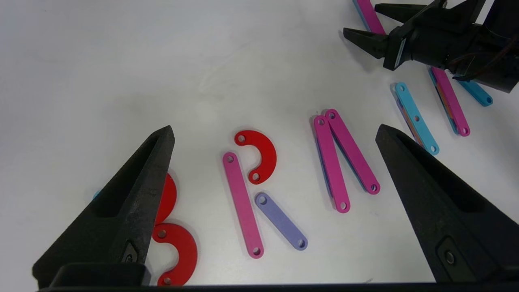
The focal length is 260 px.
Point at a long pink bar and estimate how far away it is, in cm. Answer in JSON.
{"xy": [345, 139], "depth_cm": 35.1}
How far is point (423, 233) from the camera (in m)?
0.092
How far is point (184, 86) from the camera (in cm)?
32.6
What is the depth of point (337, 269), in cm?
32.9
